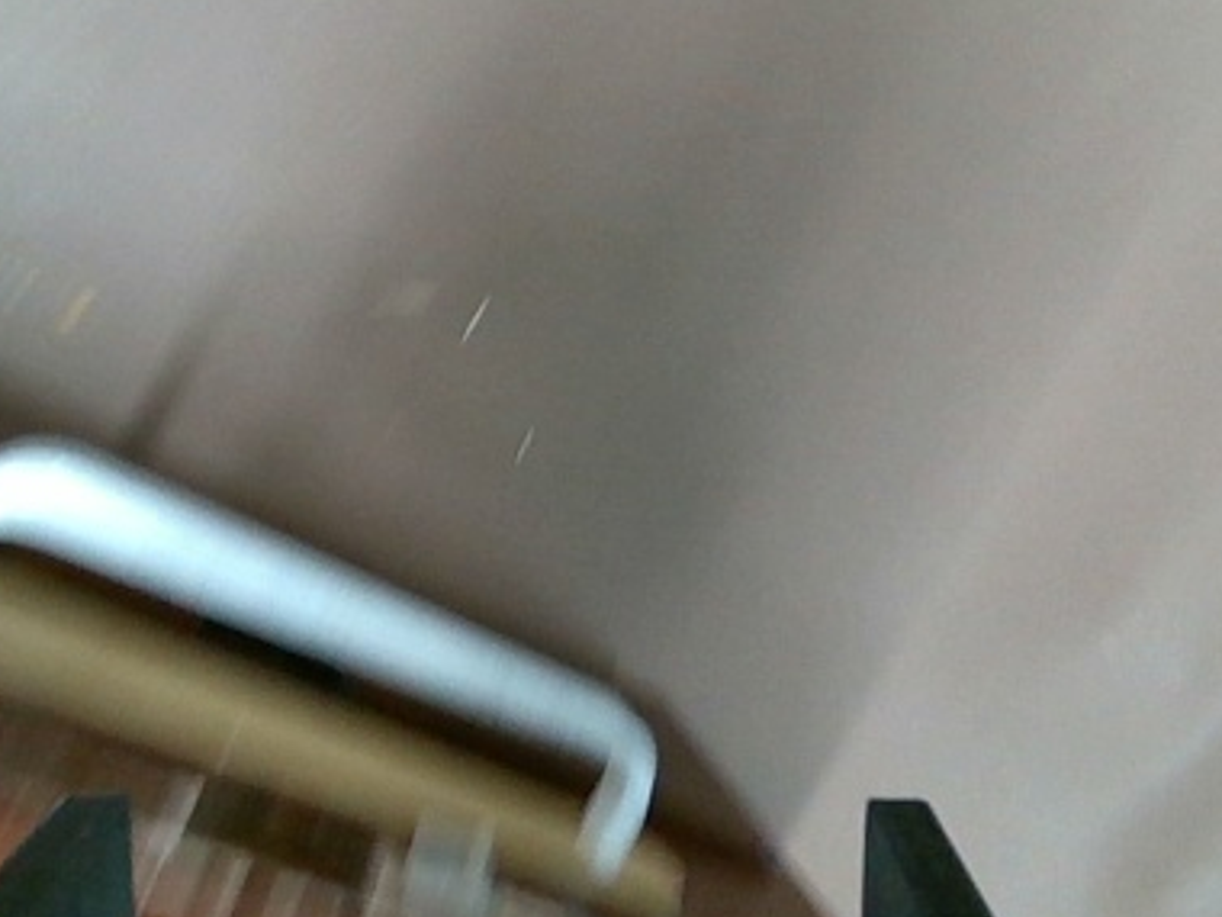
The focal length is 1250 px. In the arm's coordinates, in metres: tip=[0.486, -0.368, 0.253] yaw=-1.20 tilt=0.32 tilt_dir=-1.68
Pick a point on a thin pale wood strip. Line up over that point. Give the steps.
Thin pale wood strip: at (188, 683)
Going straight down, the gripper lands at: (320, 376)
Gap right in the image ~ -0.043 m
Gap up in the image ~ -0.019 m
Image right, in the arm's axes = (cos(yaw), sin(yaw)) = (cos(-1.20), sin(-1.20)) = (0.362, -0.932)
Image up, in the arm's axes = (-sin(yaw), cos(yaw)) = (0.932, 0.362)
Move = gap right * image right + gap up * image up = -0.043 * (0.362, -0.932) + (-0.019) * (0.932, 0.362) = (-0.033, 0.033) m
Target = tip + move = (0.486, -0.368) + (-0.033, 0.033) = (0.453, -0.335) m
Distance to move = sqrt((-0.033)**2 + 0.033**2) = 0.047 m
Lined up already (within 0.02 m)? 0.047 >= 0.02, so no
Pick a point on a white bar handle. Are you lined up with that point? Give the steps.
White bar handle: at (297, 596)
Going straight down, the gripper lands at: (320, 376)
Gap right in the image ~ -0.020 m
Gap up in the image ~ -0.015 m
Image right, in the arm's axes = (cos(yaw), sin(yaw)) = (cos(-1.20), sin(-1.20)) = (0.362, -0.932)
Image up, in the arm's axes = (-sin(yaw), cos(yaw)) = (0.932, 0.362)
Move = gap right * image right + gap up * image up = -0.020 * (0.362, -0.932) + (-0.015) * (0.932, 0.362) = (-0.021, 0.013) m
Target = tip + move = (0.486, -0.368) + (-0.021, 0.013) = (0.465, -0.355) m
Distance to move = sqrt((-0.021)**2 + 0.013**2) = 0.025 m
Lined up (within 0.02 m)? 0.025 >= 0.02, so no
